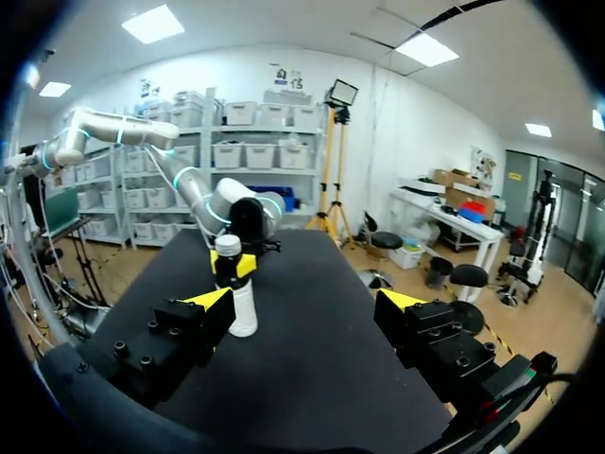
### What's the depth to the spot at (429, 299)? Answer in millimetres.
1543 millimetres

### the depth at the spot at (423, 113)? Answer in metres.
2.353 metres

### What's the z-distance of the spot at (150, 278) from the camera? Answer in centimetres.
43.5 centimetres

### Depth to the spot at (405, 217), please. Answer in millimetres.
2694 millimetres

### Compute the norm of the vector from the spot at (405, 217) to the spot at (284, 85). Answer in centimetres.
243.8 centimetres

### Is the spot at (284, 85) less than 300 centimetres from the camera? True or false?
true

